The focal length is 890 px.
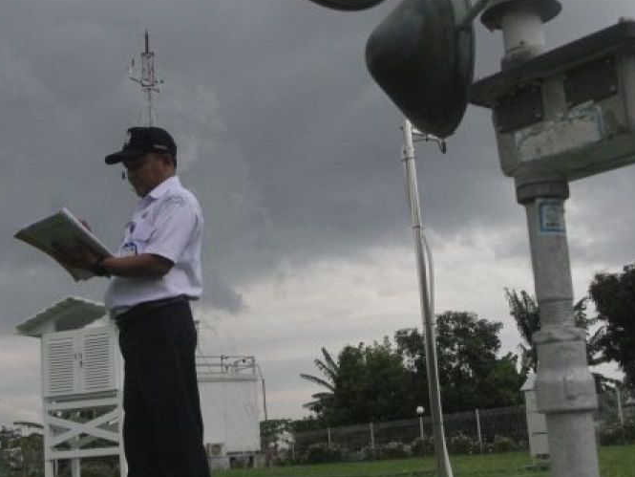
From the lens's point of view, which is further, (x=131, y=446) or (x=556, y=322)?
(x=131, y=446)

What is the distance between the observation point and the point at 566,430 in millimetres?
1464

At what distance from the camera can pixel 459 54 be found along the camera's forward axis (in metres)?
1.80

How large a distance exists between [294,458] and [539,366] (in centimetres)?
3339

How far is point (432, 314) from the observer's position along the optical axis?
4881 millimetres

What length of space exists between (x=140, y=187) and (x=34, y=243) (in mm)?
660

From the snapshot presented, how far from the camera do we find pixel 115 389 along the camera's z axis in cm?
809

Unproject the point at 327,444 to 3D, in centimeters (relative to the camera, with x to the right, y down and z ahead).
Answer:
(35, 740, 3240)

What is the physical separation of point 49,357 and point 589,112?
25.2 feet

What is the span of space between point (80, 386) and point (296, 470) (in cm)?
1405

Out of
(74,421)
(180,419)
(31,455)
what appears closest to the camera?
(180,419)

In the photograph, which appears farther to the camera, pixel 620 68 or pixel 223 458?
pixel 223 458

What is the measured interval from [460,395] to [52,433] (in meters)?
35.6

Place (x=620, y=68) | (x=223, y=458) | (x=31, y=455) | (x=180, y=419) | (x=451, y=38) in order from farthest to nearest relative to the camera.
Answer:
1. (x=223, y=458)
2. (x=31, y=455)
3. (x=180, y=419)
4. (x=451, y=38)
5. (x=620, y=68)

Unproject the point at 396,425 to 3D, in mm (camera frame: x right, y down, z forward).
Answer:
(2833, 6654, 32016)

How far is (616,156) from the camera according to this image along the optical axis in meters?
1.48

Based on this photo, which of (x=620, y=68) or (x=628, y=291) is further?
(x=628, y=291)

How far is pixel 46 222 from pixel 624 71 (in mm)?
2473

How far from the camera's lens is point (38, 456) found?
23052 mm

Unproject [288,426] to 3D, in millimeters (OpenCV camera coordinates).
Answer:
(-1567, 10344, 49648)

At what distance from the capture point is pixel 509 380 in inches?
1655

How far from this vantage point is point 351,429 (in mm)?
33588

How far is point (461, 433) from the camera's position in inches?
1161
